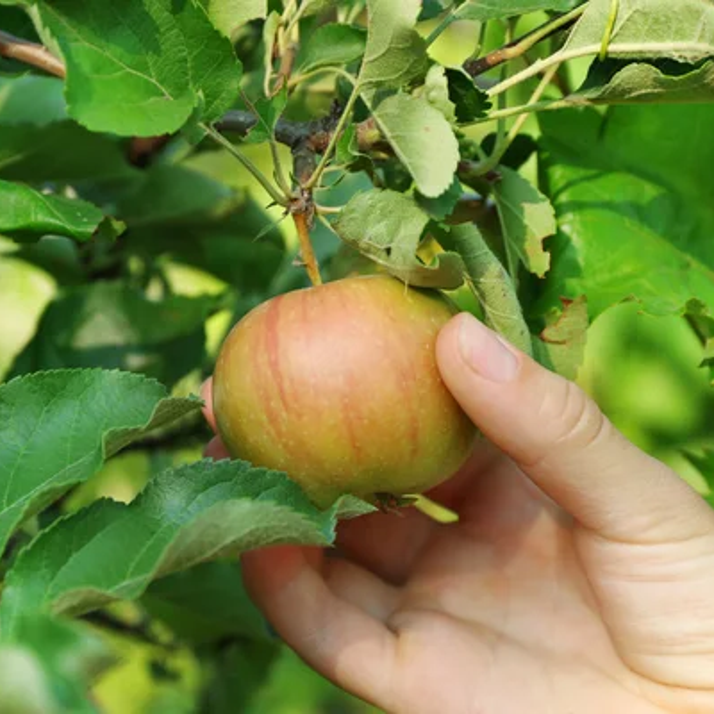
**Question:** What's farther from the viewpoint: the dark shadowed leaf at column 159, row 536 or pixel column 58, row 166?
**Answer:** Pixel column 58, row 166

**Question:** I wonder if pixel column 357, row 545 is further away from the camera than the ripe apple on tree at column 343, row 390. (Y/N)
**Answer:** Y

**Question:** Between pixel column 406, row 350 and pixel column 629, row 575, how much farther out is the latter? Roughly is fine.
**Answer:** 68 mm

